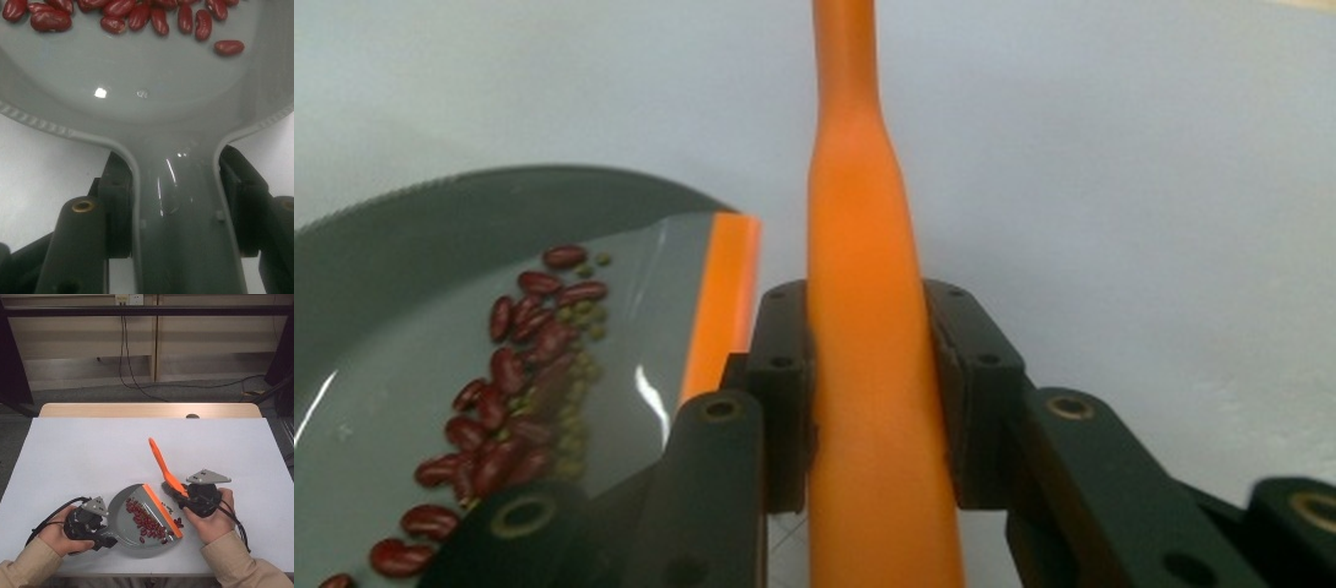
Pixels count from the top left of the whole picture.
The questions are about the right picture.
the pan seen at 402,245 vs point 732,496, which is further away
the pan seen at 402,245
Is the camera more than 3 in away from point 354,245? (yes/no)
yes
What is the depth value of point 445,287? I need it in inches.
7.3 in
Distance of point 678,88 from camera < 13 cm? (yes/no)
no
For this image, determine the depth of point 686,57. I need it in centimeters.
27.4 cm
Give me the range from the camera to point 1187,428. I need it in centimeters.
14.8 cm
